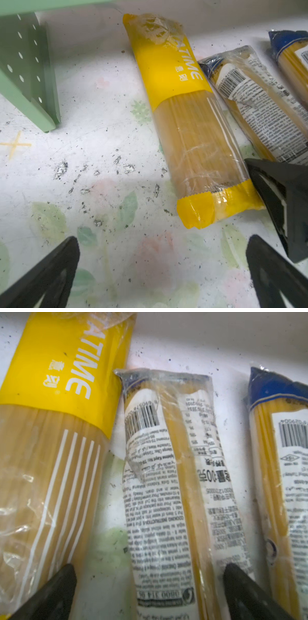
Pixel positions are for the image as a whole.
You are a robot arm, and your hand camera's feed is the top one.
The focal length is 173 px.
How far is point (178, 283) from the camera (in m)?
0.150
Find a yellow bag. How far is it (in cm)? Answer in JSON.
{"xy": [192, 128], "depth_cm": 17.5}
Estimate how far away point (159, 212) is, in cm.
17.1
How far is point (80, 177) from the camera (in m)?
0.179
